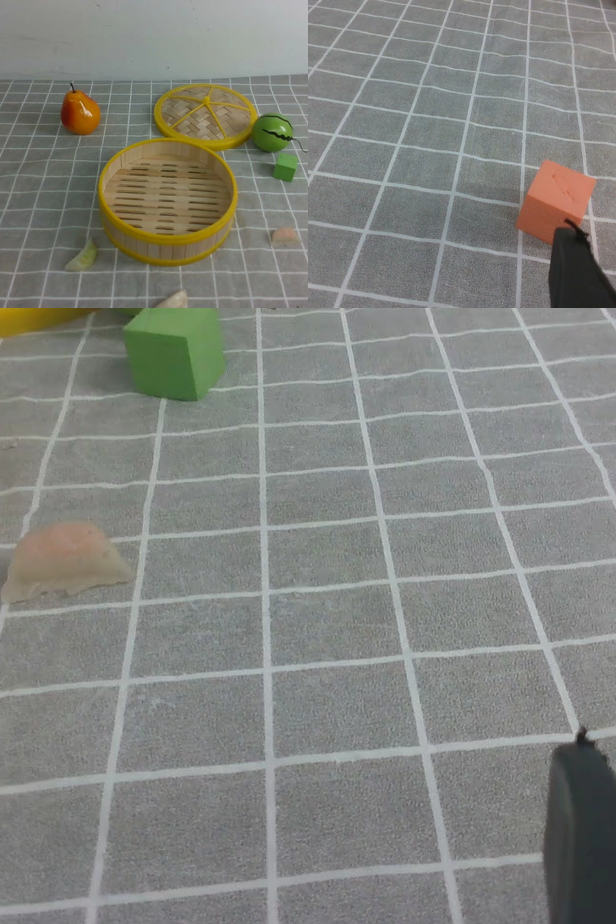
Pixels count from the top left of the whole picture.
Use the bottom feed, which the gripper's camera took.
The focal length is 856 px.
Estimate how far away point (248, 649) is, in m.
0.294
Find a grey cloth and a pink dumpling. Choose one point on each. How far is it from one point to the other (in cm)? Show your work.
Grey cloth: at (433, 528), depth ≈ 34.0 cm
Pink dumpling: at (64, 562), depth ≈ 33.1 cm
Offset in the image plane ≈ 14.4 cm
Depth offset = 34.0 - 33.1 = 0.9 cm
Total distance = sqrt(offset in the image plane^2 + depth offset^2) = sqrt(14.4^2 + 0.9^2) = 14.4 cm
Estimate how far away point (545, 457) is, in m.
0.371
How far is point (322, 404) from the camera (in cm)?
41.0
